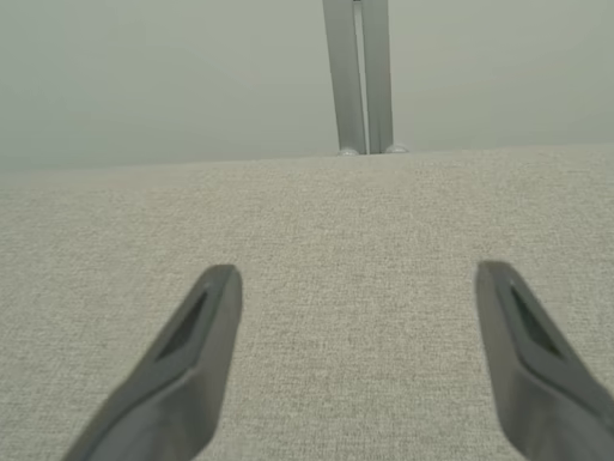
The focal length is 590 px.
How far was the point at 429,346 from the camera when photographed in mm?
273

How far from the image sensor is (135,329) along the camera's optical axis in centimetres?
30.9

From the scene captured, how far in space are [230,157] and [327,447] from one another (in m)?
0.636

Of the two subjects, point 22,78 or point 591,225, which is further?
point 22,78

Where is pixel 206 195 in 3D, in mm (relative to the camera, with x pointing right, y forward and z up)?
(-73, 436, 25)

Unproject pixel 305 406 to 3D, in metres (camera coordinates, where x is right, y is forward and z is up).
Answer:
(0.000, 0.254, -0.076)

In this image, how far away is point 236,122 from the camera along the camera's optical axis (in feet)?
2.651

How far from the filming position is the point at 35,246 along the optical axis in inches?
15.58

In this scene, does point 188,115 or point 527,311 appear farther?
point 188,115

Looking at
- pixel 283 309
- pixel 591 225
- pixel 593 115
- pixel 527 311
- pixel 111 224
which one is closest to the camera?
pixel 527 311

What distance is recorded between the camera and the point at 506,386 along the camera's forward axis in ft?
0.280

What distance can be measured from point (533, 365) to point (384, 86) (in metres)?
0.713

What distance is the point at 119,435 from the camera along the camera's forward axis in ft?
0.246

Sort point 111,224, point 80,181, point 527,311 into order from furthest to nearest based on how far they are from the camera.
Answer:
point 80,181, point 111,224, point 527,311

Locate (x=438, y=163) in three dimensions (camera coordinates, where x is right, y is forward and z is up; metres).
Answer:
(0.102, 0.454, 0.052)

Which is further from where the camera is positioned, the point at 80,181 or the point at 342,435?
the point at 80,181

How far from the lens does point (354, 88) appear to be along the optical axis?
76.6 centimetres

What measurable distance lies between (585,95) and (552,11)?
0.383ft

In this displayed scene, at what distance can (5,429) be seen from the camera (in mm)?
266

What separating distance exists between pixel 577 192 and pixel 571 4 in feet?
1.320

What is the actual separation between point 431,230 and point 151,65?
549 millimetres

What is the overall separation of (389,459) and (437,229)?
16.3cm

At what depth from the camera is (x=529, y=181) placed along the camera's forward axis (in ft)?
1.330
